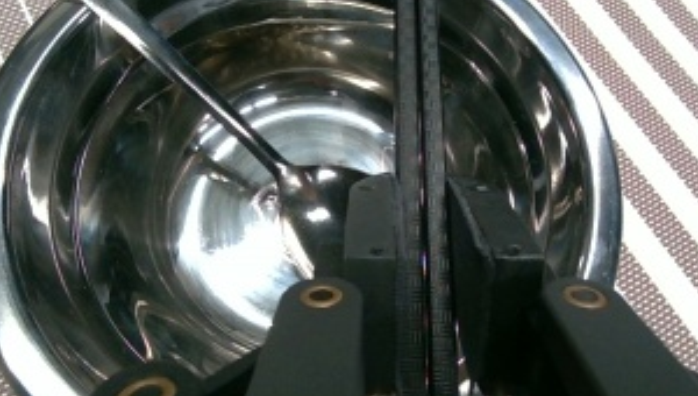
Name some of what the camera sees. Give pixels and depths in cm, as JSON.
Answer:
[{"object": "metal spoon", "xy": [173, 61], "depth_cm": 12.3}, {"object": "bowl", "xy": [47, 175], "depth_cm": 11.2}]

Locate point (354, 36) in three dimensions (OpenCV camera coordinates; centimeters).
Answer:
(0.2, -4.7, 14.4)

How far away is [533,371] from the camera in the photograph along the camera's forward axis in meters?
0.074

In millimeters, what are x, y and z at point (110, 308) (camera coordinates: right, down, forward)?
(-54, 25, 117)

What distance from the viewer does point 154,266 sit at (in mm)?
135

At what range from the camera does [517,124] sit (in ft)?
0.427

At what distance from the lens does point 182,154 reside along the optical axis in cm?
14.4

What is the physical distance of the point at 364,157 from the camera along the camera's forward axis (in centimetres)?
15.4

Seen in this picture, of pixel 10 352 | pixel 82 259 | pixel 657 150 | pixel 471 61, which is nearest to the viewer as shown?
pixel 10 352

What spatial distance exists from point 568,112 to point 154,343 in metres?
0.107

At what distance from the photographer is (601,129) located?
11.3cm

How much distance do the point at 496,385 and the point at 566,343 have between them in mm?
19

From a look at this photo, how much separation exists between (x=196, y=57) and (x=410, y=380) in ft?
0.345

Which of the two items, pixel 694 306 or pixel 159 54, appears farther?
pixel 694 306

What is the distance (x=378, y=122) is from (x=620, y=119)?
0.090 meters

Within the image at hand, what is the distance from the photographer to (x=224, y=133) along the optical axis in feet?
0.485

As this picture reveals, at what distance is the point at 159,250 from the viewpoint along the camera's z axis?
13.8 centimetres

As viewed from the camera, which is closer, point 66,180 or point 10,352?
point 10,352
